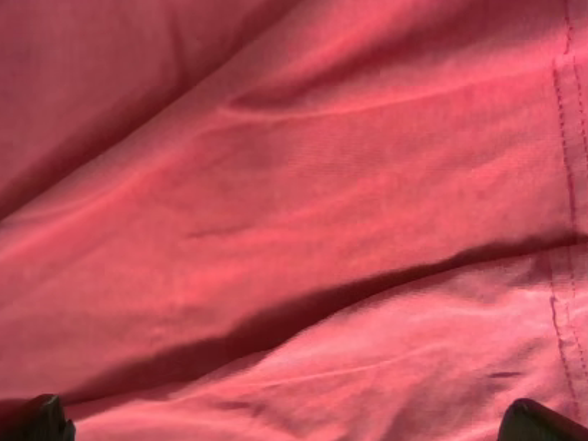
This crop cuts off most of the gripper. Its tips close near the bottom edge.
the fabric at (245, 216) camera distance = 7.5 inches
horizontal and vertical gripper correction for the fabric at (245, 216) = 0.6 inches left / 0.2 inches up
